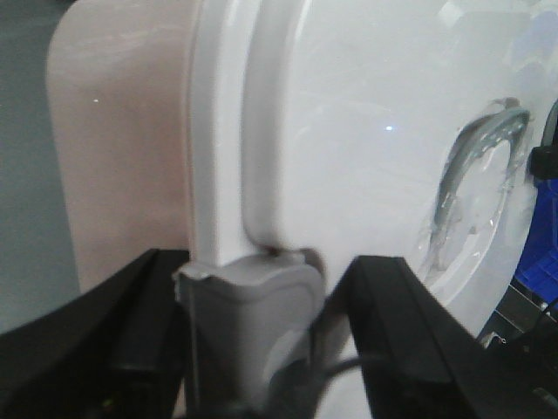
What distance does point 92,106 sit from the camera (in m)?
0.108

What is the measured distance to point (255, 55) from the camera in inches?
3.26

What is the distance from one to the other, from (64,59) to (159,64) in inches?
1.42

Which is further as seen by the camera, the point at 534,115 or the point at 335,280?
the point at 534,115

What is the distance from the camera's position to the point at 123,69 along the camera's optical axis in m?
0.099

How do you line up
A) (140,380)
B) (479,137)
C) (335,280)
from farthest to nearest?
(479,137), (335,280), (140,380)

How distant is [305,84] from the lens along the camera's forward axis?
0.088m

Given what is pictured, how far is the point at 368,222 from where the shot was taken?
0.123m

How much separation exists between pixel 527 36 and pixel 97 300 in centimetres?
18.7

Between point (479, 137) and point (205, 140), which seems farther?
point (479, 137)

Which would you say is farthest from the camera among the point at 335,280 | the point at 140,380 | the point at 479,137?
the point at 479,137

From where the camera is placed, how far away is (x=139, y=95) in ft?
0.318

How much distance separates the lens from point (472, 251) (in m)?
0.241

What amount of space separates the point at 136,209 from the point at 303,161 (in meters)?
0.049

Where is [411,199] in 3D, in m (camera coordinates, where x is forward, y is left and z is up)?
(0.147, -0.048, -0.003)

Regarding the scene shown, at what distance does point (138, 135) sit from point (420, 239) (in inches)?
4.49

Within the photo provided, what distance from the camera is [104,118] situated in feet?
0.352

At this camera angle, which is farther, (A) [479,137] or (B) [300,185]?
(A) [479,137]

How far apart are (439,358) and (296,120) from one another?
51 millimetres

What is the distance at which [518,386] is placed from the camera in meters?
0.066

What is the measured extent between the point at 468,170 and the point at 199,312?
12.8 centimetres

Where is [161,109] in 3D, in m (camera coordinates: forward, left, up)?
(0.095, 0.023, 0.018)

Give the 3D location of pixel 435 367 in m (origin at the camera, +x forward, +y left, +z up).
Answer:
(0.072, -0.027, -0.029)
